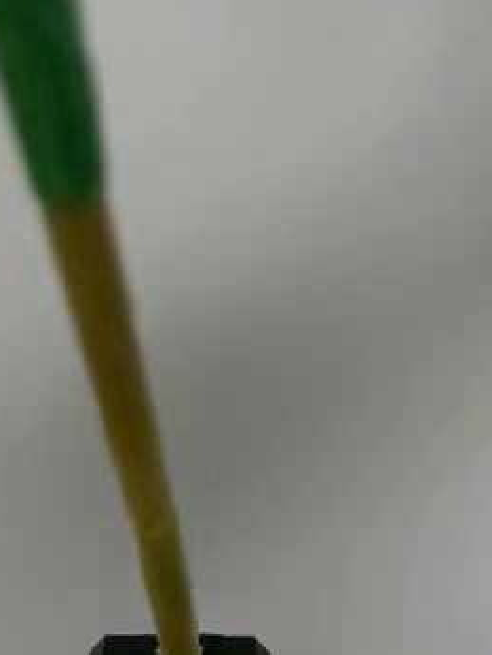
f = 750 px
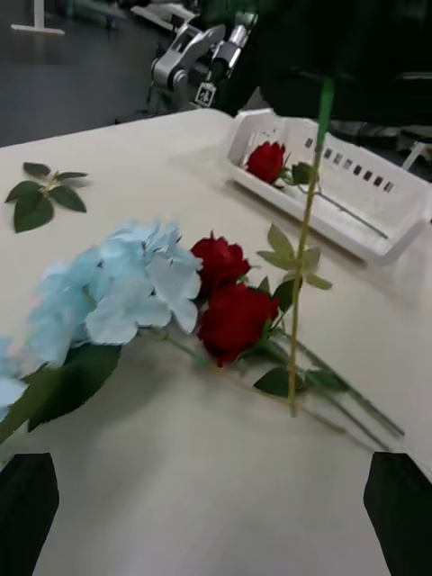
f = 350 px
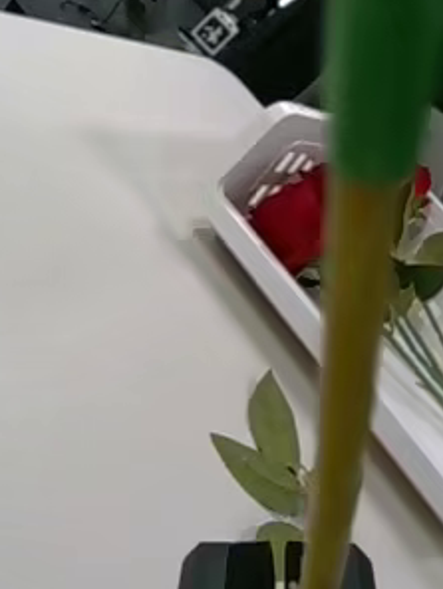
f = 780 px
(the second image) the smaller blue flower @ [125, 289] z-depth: 26.0cm
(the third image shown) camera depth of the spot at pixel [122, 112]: 68.9cm
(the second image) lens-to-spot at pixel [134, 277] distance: 25.7cm
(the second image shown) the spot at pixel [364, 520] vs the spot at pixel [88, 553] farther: The spot at pixel [364, 520]
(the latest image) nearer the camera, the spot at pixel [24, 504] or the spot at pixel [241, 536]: The spot at pixel [24, 504]
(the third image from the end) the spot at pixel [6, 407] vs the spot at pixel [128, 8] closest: The spot at pixel [6, 407]
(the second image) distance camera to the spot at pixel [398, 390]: 41.7cm
